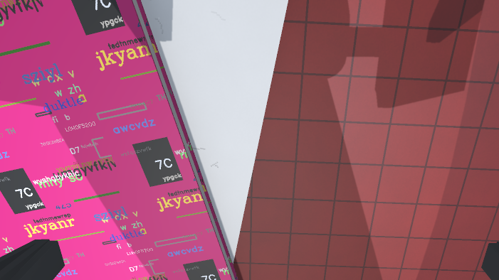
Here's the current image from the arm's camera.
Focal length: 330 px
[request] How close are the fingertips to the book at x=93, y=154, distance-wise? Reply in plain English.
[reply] Distance from the claw tips to the book at x=93, y=154 is estimated at 11.5 centimetres.
